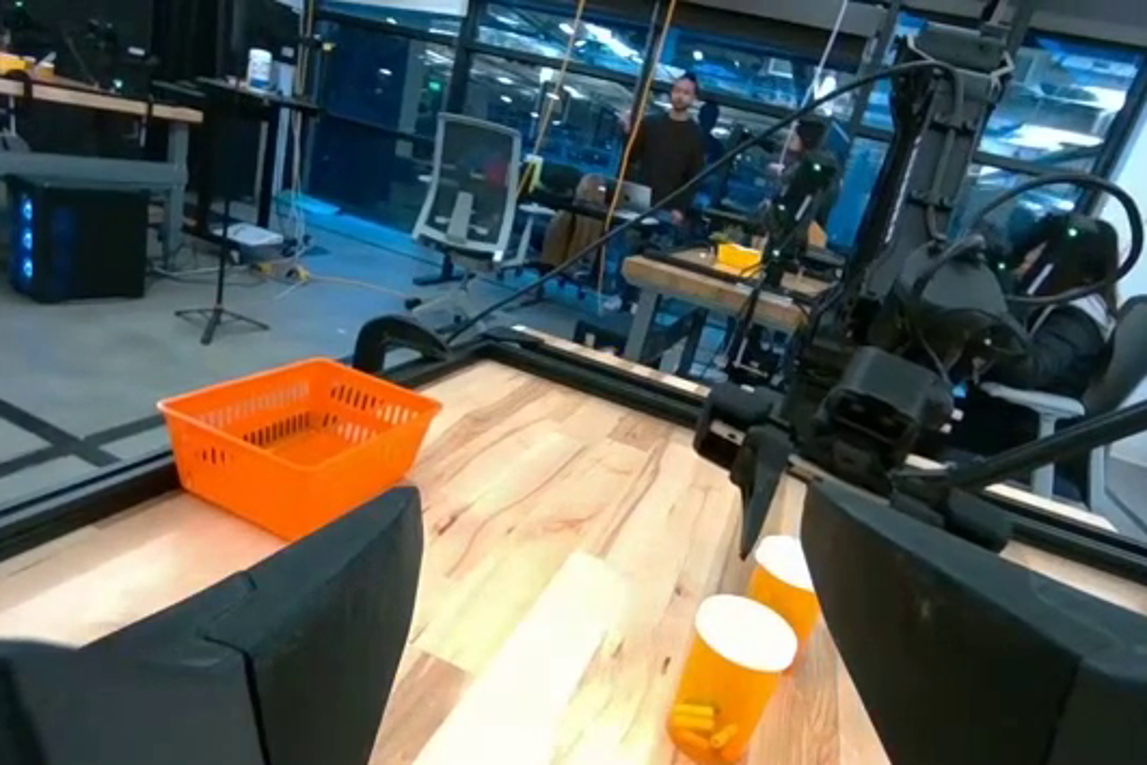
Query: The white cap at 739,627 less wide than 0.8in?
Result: No
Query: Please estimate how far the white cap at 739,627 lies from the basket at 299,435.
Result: 13.4in
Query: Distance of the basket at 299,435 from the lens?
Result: 20.0in
